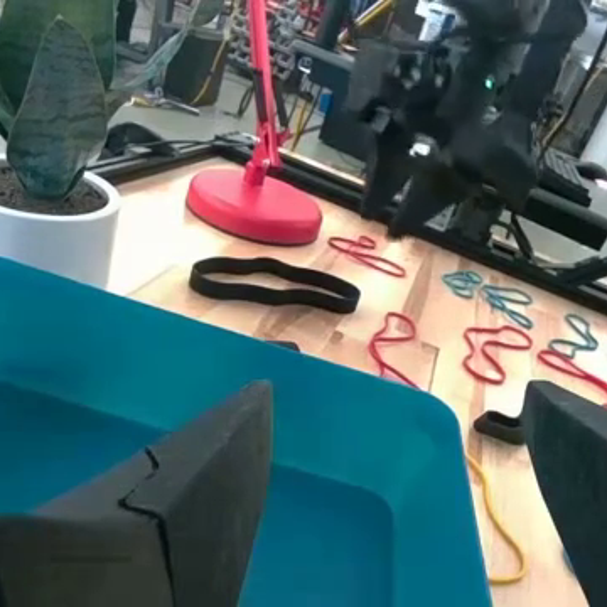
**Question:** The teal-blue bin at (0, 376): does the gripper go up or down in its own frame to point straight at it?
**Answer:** down

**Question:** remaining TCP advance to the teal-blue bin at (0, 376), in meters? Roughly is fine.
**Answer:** 0.15 m

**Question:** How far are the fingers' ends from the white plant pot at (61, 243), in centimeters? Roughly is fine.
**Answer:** 24 cm

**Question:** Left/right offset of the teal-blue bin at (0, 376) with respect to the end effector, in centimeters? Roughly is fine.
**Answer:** left by 19 cm

